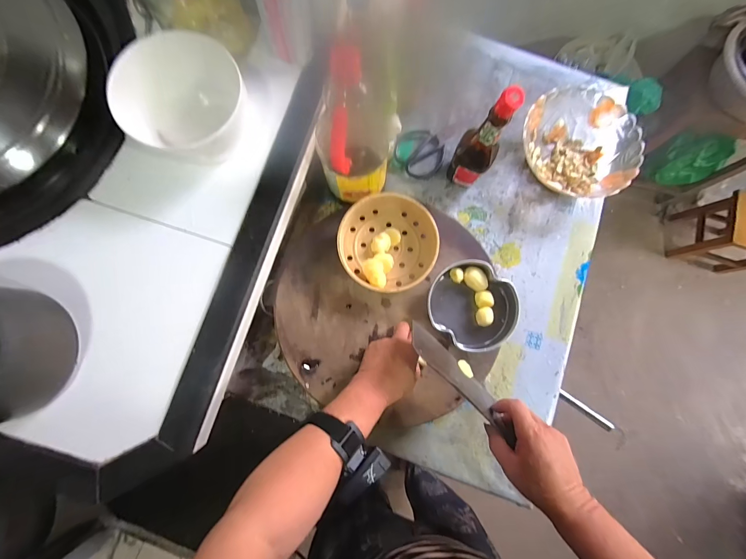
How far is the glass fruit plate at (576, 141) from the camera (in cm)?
61.8
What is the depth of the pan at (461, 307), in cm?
52.7
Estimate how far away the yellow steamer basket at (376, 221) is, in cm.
53.1
